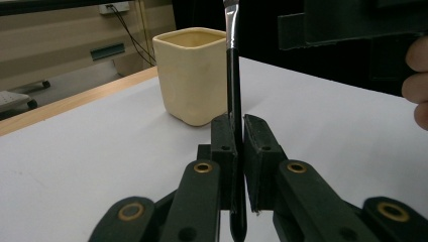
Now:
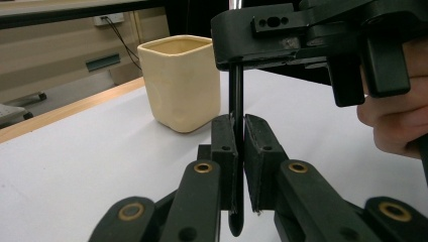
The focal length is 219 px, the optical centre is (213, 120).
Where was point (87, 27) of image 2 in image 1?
[92, 15]
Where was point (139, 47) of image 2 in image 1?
[154, 39]
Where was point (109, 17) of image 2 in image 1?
[114, 6]
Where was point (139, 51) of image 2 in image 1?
[155, 43]
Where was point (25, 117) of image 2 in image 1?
[30, 104]
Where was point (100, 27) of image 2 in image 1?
[105, 16]
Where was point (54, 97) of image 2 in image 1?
[57, 85]
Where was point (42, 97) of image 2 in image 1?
[46, 85]
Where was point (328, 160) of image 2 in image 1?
[340, 158]
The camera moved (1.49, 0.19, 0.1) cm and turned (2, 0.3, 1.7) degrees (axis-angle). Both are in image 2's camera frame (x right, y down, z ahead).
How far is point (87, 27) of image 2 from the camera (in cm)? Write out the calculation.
Match in image 1: (92, 15)
Lens distortion: small
Corrected for the turn = (92, 15) rotated by (-2, -0.3, -1.7) degrees = (89, 28)
Shift in x = 89 − 87 = 2 px, too small to triangulate
Estimated depth ≈ 120.7 cm
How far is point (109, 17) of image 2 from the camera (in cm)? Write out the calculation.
Match in image 1: (114, 6)
Lens distortion: small
Corrected for the turn = (114, 6) rotated by (-2, -0.3, -1.7) degrees = (111, 18)
Shift in x = 111 − 109 = 2 px, too small to triangulate
Estimated depth ≈ 124.1 cm
